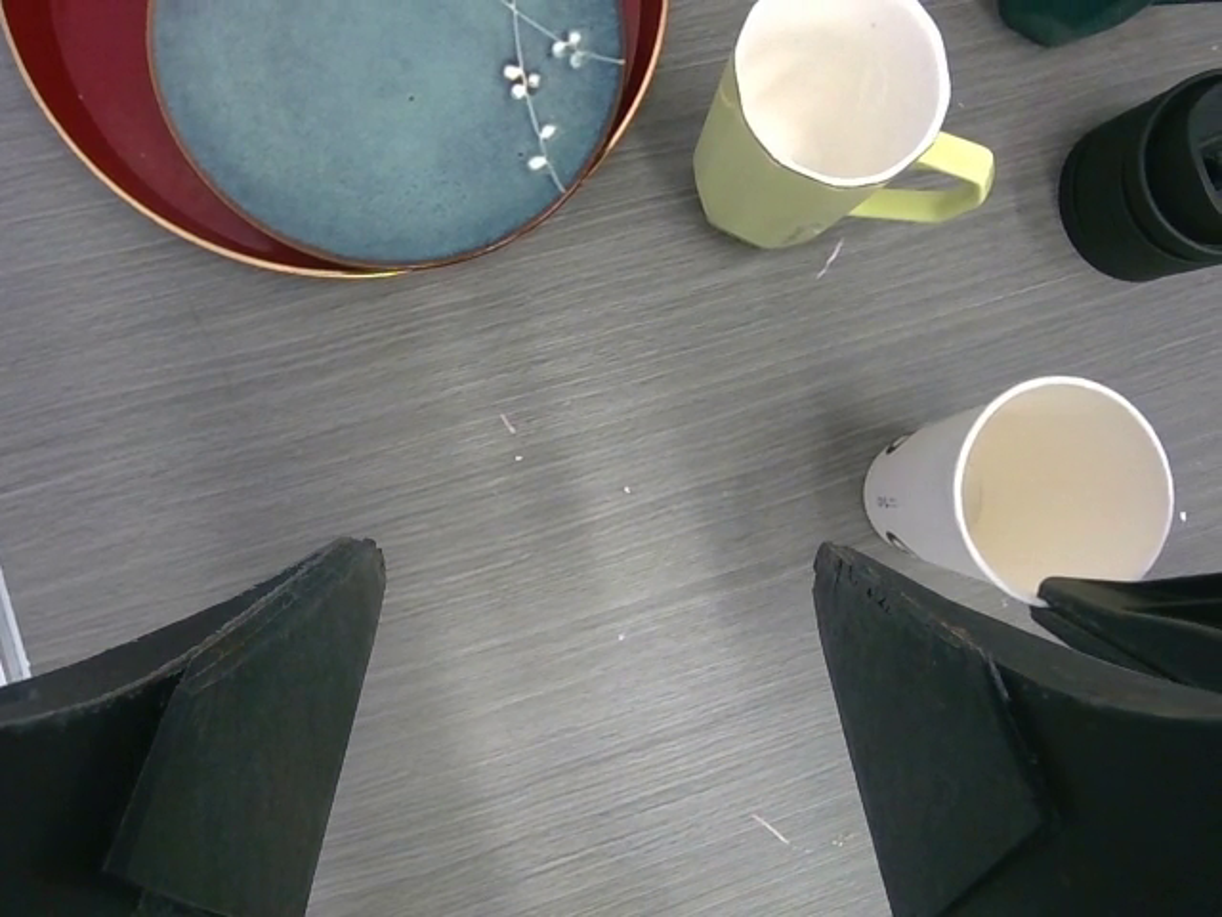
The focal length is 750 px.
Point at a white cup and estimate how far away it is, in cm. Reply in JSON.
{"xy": [1045, 482], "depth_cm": 32.8}
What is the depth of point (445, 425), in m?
0.365
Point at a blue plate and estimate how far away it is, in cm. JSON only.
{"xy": [379, 132], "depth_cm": 34.9}
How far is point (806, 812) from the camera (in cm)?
37.9
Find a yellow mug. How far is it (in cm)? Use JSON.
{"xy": [833, 94], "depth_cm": 29.9}
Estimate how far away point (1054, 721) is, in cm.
7.1
